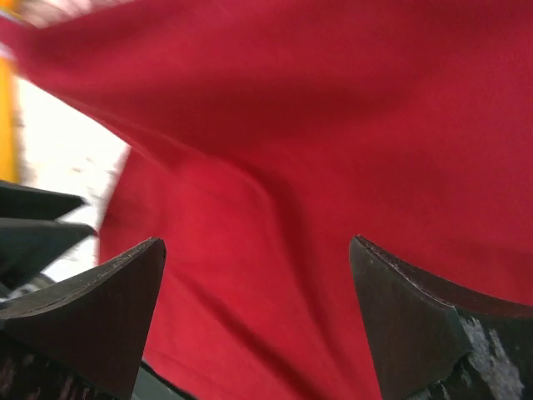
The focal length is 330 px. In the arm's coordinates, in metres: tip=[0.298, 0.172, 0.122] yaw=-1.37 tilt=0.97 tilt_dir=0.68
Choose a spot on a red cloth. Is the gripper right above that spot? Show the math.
Red cloth: at (293, 127)
Where the gripper would land: (339, 222)
Gap right in the picture ≈ -0.033 m
Gap up in the picture ≈ 0.069 m
Picture right, in the arm's axes = (cos(yaw), sin(yaw)) = (cos(-1.37), sin(-1.37)) = (0.199, -0.980)
Picture up, in the arm's axes = (-sin(yaw), cos(yaw)) = (0.980, 0.199)
Move = gap right × picture right + gap up × picture up = -0.033 × (0.199, -0.980) + 0.069 × (0.980, 0.199) = (0.061, 0.046) m
Goal = tip + move = (0.298, 0.172) + (0.061, 0.046) = (0.359, 0.218) m
Length of the move = √(0.061² + 0.046²) = 0.076 m
Lined up (within 0.02 m)? 0.076 ≥ 0.02, so no
